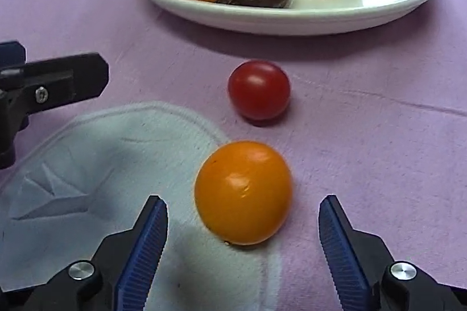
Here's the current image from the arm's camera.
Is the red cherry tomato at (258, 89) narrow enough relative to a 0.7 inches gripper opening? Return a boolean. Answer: False
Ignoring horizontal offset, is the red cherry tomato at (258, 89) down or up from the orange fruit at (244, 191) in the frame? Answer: Up.
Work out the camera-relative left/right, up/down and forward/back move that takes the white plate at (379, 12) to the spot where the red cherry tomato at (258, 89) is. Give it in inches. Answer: Left by 2.6 inches, then down by 1.7 inches, then back by 0.6 inches.
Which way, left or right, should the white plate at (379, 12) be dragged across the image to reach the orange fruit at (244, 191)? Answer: Left.
